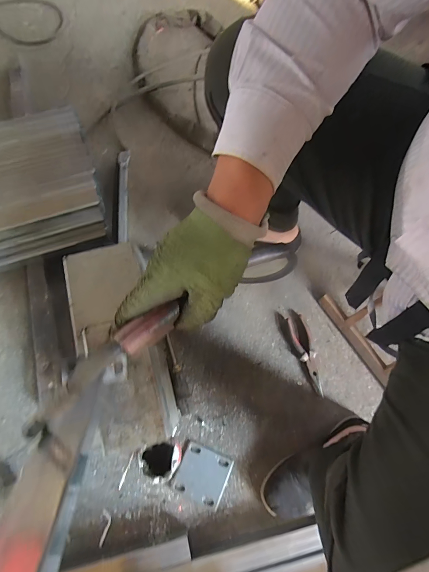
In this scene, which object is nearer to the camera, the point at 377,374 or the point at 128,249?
the point at 128,249

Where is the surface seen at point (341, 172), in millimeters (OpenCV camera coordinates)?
(169, -151, 422)

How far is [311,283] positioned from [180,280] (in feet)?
2.00

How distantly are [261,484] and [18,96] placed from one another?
1296mm

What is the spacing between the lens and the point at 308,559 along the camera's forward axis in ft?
2.01

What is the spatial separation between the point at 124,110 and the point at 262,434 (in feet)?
3.23

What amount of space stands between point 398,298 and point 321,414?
0.44 meters

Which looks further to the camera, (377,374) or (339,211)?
(377,374)

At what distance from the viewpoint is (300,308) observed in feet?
2.65

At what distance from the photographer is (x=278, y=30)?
287 millimetres

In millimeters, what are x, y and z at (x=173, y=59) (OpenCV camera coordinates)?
(-135, -745, 1041)

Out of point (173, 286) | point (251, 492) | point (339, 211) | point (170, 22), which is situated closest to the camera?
point (173, 286)

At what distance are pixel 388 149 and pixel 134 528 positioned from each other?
821 mm

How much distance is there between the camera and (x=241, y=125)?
0.966ft

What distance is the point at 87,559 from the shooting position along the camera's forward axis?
2.077ft

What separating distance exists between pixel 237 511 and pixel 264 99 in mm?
744

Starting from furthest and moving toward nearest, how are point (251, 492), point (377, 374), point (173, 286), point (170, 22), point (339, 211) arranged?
point (170, 22) > point (377, 374) > point (251, 492) > point (339, 211) > point (173, 286)

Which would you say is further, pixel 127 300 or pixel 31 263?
pixel 31 263

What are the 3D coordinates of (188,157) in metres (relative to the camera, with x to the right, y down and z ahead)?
(-0.077, -0.384, 0.951)

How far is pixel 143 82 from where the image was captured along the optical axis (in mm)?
983

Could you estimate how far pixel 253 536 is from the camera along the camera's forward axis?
64.0 centimetres

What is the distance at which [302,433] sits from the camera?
718 millimetres

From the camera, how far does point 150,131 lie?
959 mm
